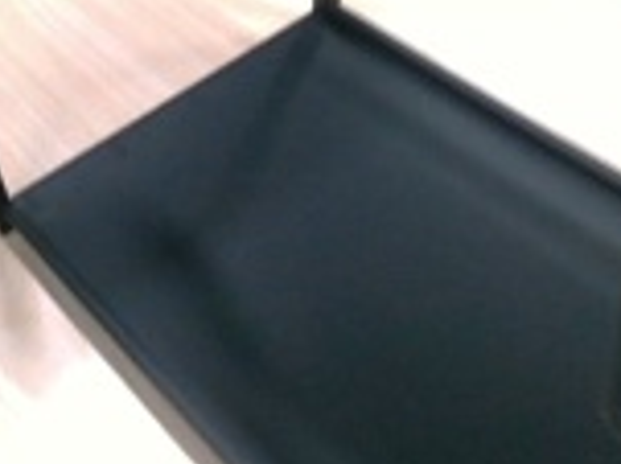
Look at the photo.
1. How far into the scene is the surface at (x=289, y=424), counting from the camera? Roughly is fine.
Roughly 32 cm.
2. What is the distance between the camera and the surface at (x=425, y=10)? Roughly is fine.
Roughly 48 cm.
3. Tell me how far into the scene the surface at (x=573, y=215) sits, measured from the camera. Roughly is fine.
Roughly 39 cm.
4. How far does the surface at (x=141, y=92) lie from the point of view of this shot? Roughly is fine.
Roughly 43 cm.
